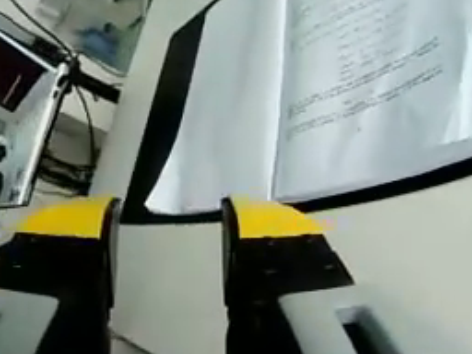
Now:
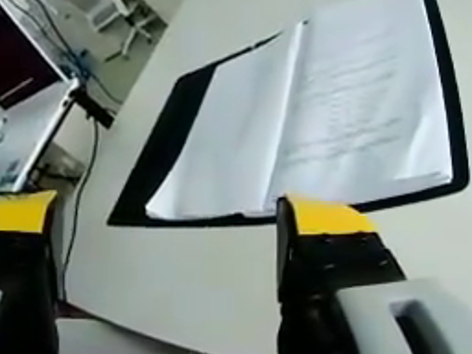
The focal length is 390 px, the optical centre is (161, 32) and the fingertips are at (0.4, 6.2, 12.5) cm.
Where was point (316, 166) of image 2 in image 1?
[330, 131]
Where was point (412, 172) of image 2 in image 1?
[469, 128]
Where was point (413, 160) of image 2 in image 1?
[468, 108]
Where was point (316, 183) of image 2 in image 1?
[331, 156]
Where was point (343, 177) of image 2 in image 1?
[367, 146]
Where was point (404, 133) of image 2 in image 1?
[447, 64]
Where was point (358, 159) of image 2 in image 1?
[385, 114]
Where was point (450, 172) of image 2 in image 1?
out of view
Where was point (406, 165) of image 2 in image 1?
[459, 117]
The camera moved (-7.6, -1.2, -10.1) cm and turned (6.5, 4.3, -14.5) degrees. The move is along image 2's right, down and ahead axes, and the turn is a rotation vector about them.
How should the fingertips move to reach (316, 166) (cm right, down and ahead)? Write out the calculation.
In image 1: (330, 131)
Lens distortion: too large to triangulate
Estimated depth: about 33.8 cm
Right of the camera: about 14.8 cm
Down from the camera: about 12.9 cm
Offset = (right, down, depth) - fingertips = (14.8, 12.9, 33.8) - (0.4, 6.2, 12.5) = (14.4, 6.7, 21.3) cm
If I closed now, would that point be between the fingertips? no
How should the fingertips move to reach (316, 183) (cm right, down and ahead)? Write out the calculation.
In image 1: (331, 156)
Lens distortion: too large to triangulate
Estimated depth: about 32.1 cm
Right of the camera: about 14.2 cm
Down from the camera: about 13.9 cm
Offset = (right, down, depth) - fingertips = (14.2, 13.9, 32.1) - (0.4, 6.2, 12.5) = (13.8, 7.7, 19.6) cm
If I closed now, would that point be between the fingertips? no
